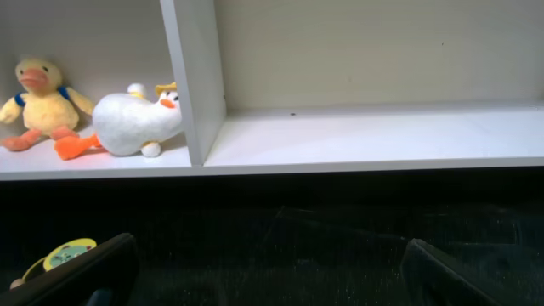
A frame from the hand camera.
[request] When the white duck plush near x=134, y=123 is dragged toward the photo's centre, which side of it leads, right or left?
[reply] Right
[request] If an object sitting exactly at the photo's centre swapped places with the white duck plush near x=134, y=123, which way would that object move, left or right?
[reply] Left
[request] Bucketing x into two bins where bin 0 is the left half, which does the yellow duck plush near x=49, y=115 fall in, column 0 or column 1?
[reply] Column 0
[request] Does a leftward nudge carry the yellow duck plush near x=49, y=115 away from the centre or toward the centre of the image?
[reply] Away from the centre
